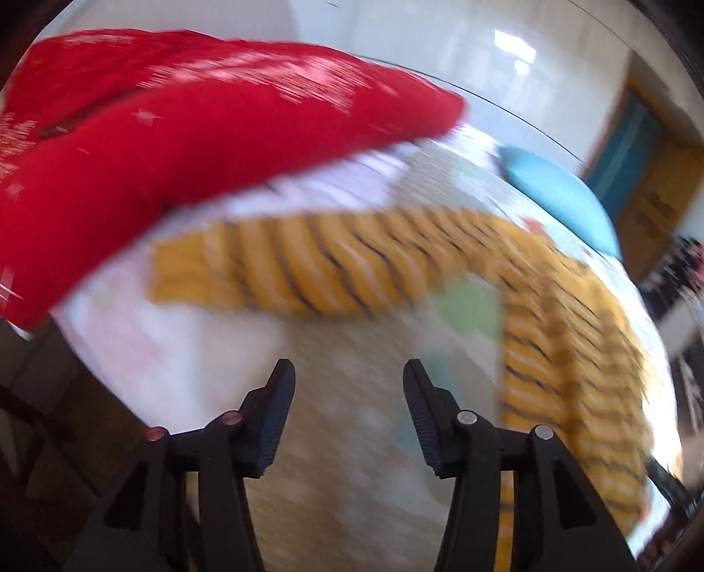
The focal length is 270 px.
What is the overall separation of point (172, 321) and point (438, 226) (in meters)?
0.31

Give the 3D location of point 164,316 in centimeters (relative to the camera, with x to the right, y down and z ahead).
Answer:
(-13.4, 1.6, 16.3)

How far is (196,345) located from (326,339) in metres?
0.09

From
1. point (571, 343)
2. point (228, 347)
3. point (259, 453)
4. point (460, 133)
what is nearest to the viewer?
point (259, 453)

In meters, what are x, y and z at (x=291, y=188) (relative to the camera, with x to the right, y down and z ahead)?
(-0.070, -0.129, 0.305)

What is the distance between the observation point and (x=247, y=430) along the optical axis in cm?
7.0

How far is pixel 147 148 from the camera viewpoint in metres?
0.15

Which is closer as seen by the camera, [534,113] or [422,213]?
[422,213]

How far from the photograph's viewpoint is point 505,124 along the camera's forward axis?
1.51 meters

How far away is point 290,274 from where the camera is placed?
0.704ft

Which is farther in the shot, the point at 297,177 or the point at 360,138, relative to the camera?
the point at 360,138

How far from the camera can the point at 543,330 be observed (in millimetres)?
239

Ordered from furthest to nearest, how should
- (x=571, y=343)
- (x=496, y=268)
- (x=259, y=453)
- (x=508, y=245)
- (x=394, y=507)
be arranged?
1. (x=508, y=245)
2. (x=496, y=268)
3. (x=571, y=343)
4. (x=394, y=507)
5. (x=259, y=453)

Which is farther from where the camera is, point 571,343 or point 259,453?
point 571,343

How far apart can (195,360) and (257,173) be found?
8.39 inches

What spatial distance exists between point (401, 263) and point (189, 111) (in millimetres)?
241

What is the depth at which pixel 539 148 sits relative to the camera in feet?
4.92

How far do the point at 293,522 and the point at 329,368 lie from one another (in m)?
0.11

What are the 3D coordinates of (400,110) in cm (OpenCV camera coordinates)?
(9.1, -32.5, 39.3)

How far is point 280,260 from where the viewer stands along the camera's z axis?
8.77 inches

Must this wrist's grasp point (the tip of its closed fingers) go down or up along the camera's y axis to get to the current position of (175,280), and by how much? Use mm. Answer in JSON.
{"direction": "up", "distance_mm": 45}

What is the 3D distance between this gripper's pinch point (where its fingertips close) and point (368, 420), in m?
0.06

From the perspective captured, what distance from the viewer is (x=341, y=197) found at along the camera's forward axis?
32.4 cm

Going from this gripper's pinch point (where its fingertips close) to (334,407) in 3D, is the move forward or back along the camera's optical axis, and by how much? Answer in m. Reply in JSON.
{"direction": "forward", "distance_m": 0.030}

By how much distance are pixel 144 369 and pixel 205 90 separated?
0.25 meters

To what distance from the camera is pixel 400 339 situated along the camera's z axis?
211 millimetres

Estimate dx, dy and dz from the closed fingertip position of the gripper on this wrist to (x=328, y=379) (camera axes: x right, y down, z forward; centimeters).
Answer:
(-1.3, 2.1, 4.2)
